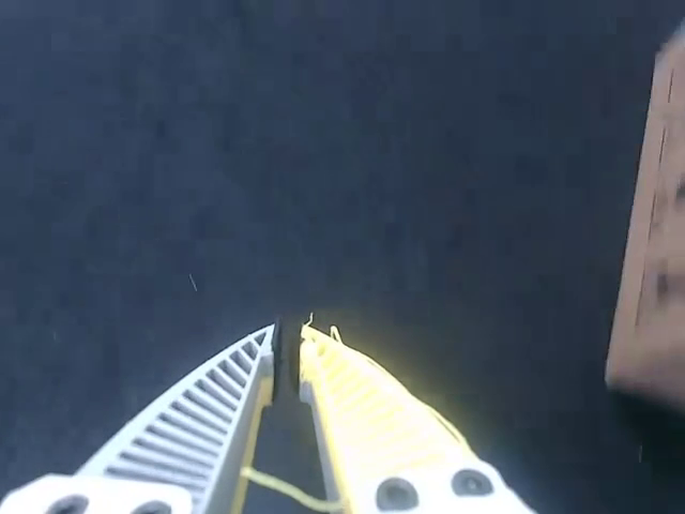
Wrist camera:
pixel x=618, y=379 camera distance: 0.157 m
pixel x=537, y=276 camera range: 0.174 m
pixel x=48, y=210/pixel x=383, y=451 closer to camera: pixel x=383, y=451
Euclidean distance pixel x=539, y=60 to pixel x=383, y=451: 0.192 m
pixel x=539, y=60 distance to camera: 0.212 m
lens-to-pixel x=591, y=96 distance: 0.204 m
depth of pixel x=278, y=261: 0.177 m
